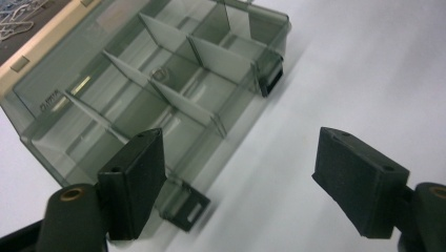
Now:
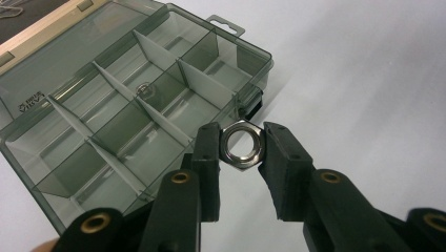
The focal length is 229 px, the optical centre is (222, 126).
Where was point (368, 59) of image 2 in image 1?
[398, 8]
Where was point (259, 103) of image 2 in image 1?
[280, 71]
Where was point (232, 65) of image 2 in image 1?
[246, 37]
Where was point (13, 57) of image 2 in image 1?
[28, 61]
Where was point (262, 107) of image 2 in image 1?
[283, 76]
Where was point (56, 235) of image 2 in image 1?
hidden
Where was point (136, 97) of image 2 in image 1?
[151, 80]
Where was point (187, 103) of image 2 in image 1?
[202, 83]
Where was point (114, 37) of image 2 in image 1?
[120, 27]
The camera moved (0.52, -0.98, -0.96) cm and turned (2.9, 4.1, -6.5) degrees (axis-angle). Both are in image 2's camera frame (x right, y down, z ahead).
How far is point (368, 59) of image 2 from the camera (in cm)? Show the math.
In image 1: (398, 8)
Lens distortion: small
Without the rotation = (398, 8) rotated by (-2.9, -4.1, 6.5) degrees = (380, 46)
Shift in y = 46 - 59 = -13 px
Pixels from centre = 46 - 126 = -80 px
Depth = (focal length * move down - pixels from centre * move ahead) / shift = (229 * (-0.98) - (-80) * (-0.96)) / (-13) = (-224.42 - 76.8) / (-13) = -301.22 / (-13) = 23.2 cm
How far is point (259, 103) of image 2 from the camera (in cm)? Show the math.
In image 1: (280, 71)
Lens distortion: small
Without the rotation = (280, 71) rotated by (-2.9, -4.1, 6.5) degrees = (267, 90)
Shift in y = 90 - 103 = -13 px
Pixels from centre = 90 - 126 = -36 px
Depth = (focal length * move down - pixels from centre * move ahead) / shift = (229 * (-0.98) - (-36) * (-0.96)) / (-13) = (-224.42 - 34.56) / (-13) = -258.98 / (-13) = 19.9 cm
